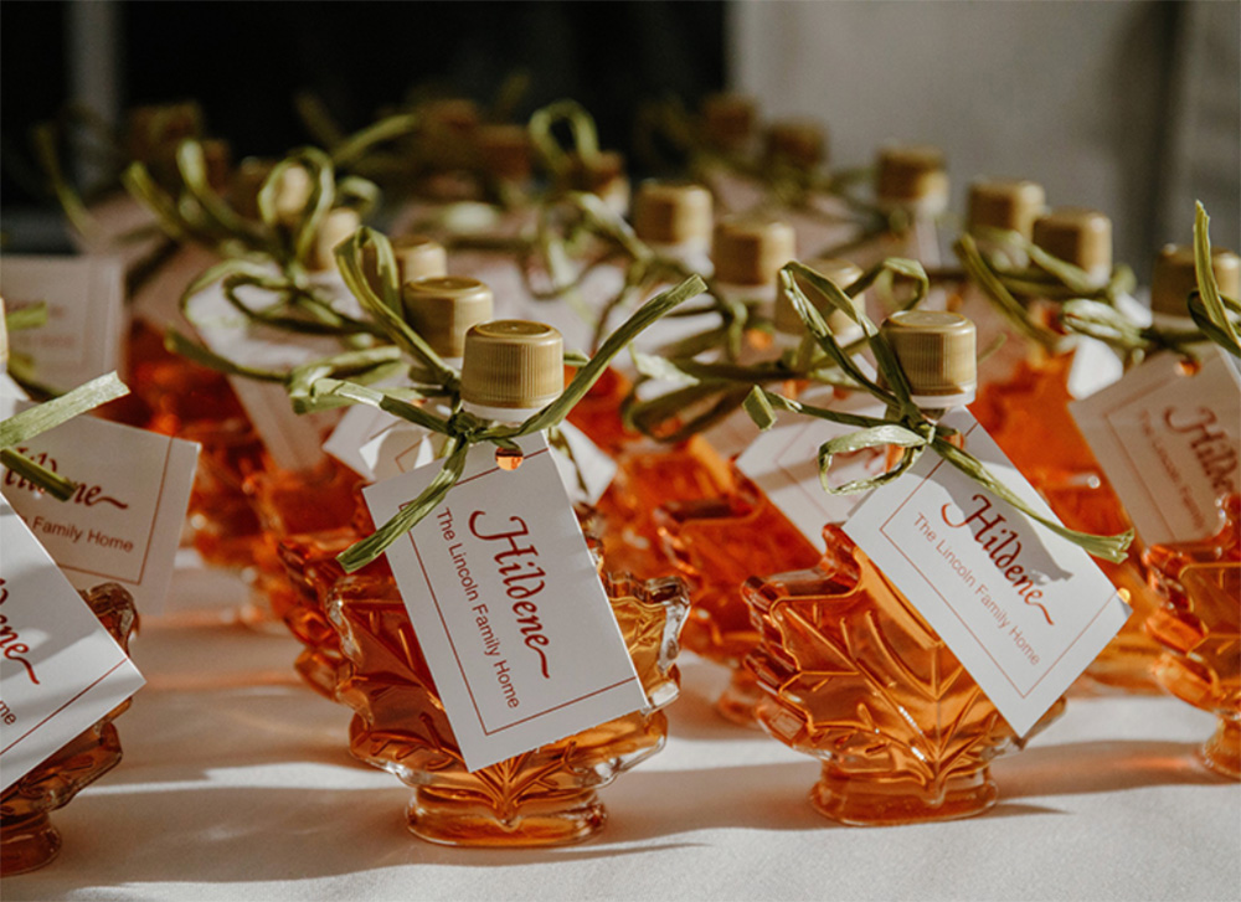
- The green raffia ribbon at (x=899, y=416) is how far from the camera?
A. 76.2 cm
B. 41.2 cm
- B
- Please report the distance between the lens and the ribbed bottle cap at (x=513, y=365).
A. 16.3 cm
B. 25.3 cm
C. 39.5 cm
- C
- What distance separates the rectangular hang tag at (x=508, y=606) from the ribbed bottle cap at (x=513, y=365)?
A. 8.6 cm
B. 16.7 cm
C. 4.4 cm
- C
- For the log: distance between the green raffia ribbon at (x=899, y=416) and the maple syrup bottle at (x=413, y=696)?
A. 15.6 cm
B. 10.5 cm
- B
